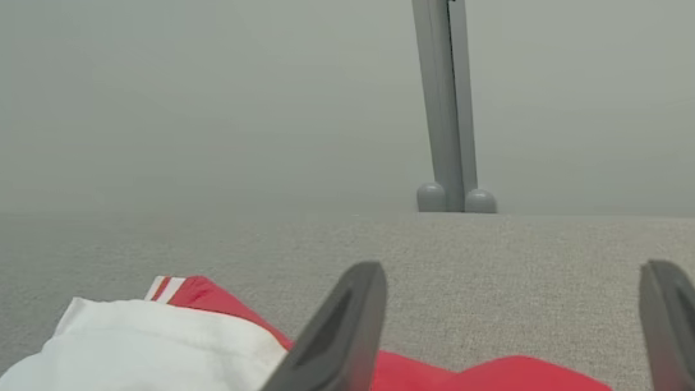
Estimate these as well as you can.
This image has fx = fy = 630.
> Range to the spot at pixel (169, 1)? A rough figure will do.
Approximately 81 cm.
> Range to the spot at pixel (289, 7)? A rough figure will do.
Approximately 76 cm.
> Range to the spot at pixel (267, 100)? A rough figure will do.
Approximately 83 cm.
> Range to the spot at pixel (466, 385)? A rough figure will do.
Approximately 22 cm.
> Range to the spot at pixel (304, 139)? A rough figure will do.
Approximately 84 cm.
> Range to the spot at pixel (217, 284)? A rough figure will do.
Approximately 43 cm.
